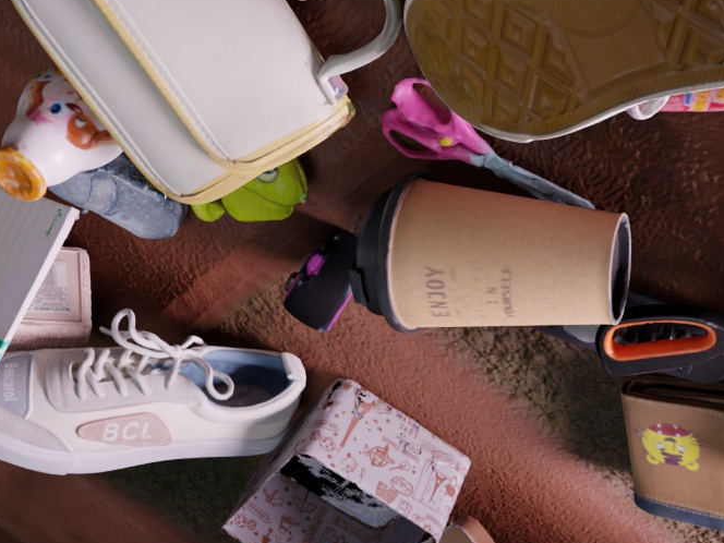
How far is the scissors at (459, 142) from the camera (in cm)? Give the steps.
Edges: (404, 79), (577, 206)
Real size parallel to the image plane ≈ 12.2 cm
Apparent size = √((577 - 404)² + (206 - 79)²) = 215 px
Focal length ≈ 1000 px
Depth = focal length · real size / apparent size = 1000 · 12.2 / 215 = 56.7 cm
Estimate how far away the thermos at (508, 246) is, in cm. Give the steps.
Edges: (358, 255), (631, 255)
Real size parallel to the image plane ≈ 15.3 cm
Apparent size = 631 - 358 = 273 px
Depth = focal length · real size / apparent size = 1000 · 15.3 / 273 = 56.0 cm
